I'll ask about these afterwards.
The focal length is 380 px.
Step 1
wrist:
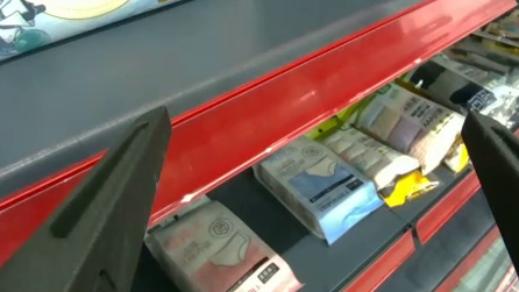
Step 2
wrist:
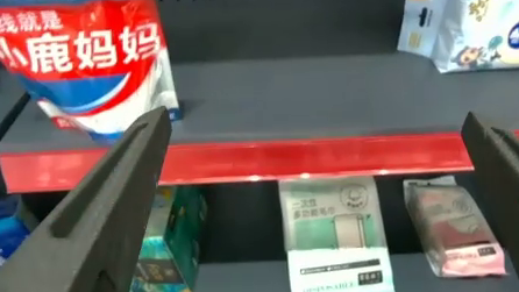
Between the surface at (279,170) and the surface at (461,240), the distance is 483 millimetres.
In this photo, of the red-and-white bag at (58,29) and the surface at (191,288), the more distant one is the surface at (191,288).
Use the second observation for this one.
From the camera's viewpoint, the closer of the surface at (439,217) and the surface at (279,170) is the surface at (279,170).
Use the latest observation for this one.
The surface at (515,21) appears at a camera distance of 376 millimetres.
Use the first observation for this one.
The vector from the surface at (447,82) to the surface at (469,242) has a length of 496 millimetres.
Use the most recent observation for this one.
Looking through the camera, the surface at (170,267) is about 600 millimetres away.
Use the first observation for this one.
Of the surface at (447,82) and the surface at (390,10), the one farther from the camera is the surface at (447,82).
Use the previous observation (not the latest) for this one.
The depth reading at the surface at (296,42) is 211 millimetres.
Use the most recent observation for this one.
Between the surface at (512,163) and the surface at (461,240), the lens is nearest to the surface at (512,163).
